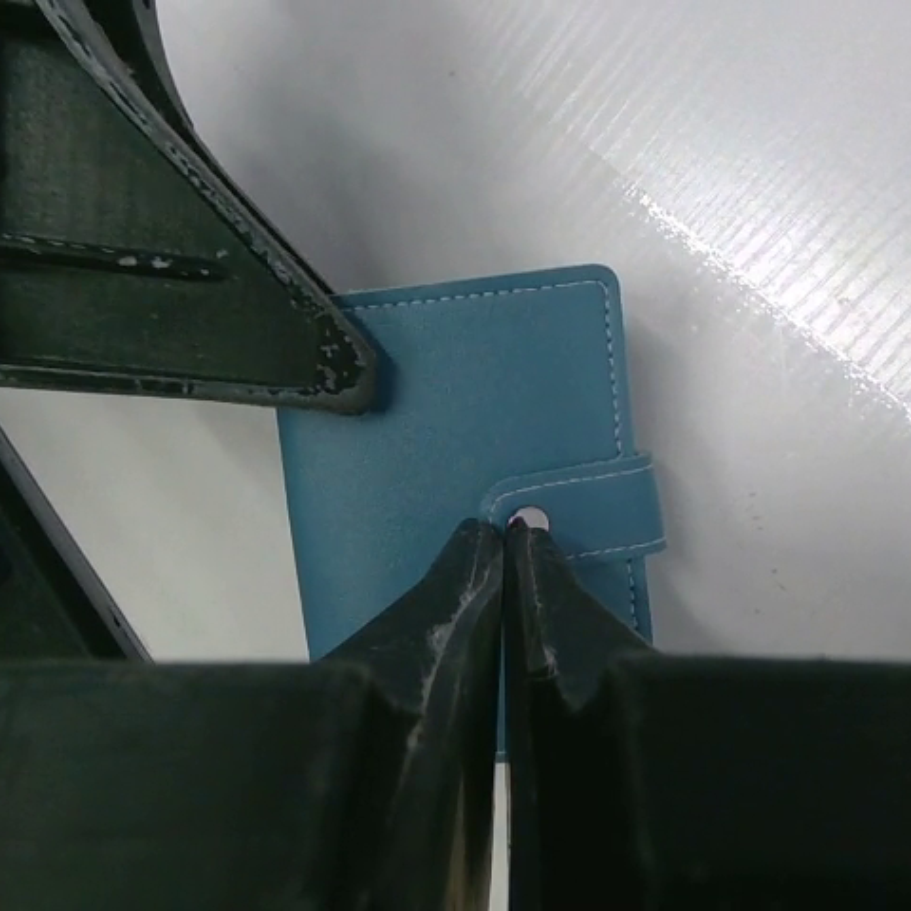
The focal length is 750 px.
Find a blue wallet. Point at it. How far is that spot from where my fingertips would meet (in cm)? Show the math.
Where the fingertips would meet: pixel (504, 543), depth ≈ 14.9 cm
Blue wallet: pixel (503, 416), depth ≈ 15.1 cm
Ahead = object depth - fingertip depth = 15.1 - 14.9 = 0.2 cm
Right of the fingertips ≈ 0.0 cm
Down from the fingertips ≈ -2.5 cm
Straight-line distance = √(ahead² + right² + down²) = √(0.2² + 0.0² + (-2.5)²) = 2.5 cm
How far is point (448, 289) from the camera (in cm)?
15.3
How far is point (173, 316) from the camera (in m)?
0.139
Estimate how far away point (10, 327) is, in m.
0.133
